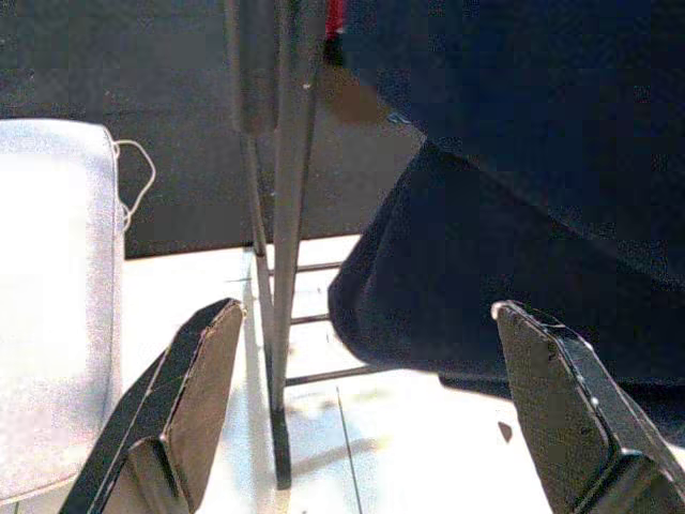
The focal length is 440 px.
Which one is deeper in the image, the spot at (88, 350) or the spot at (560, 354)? the spot at (88, 350)
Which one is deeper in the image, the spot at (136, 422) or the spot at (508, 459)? the spot at (508, 459)
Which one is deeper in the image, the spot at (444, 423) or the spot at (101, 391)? the spot at (444, 423)
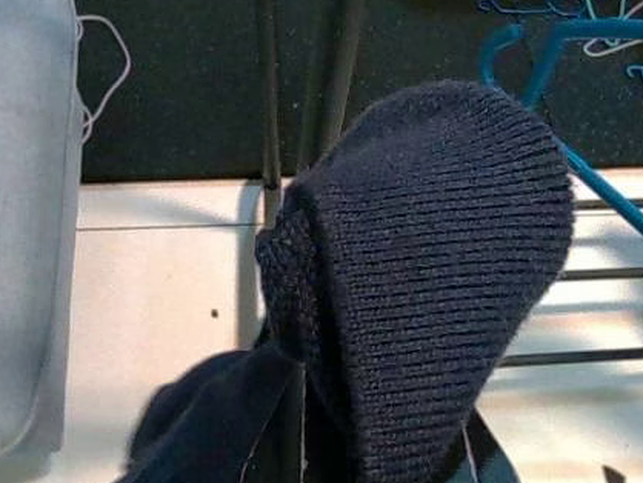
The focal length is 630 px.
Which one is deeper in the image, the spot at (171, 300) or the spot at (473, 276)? the spot at (171, 300)
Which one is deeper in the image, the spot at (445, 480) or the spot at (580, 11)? the spot at (580, 11)
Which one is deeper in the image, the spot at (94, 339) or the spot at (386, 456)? the spot at (94, 339)
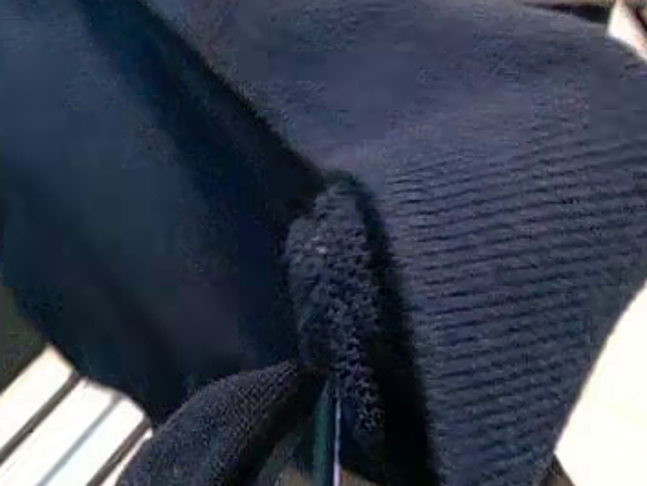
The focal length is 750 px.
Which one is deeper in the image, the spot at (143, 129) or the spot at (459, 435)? the spot at (143, 129)
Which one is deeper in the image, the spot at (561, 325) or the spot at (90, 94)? the spot at (90, 94)
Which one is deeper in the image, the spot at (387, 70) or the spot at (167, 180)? the spot at (167, 180)
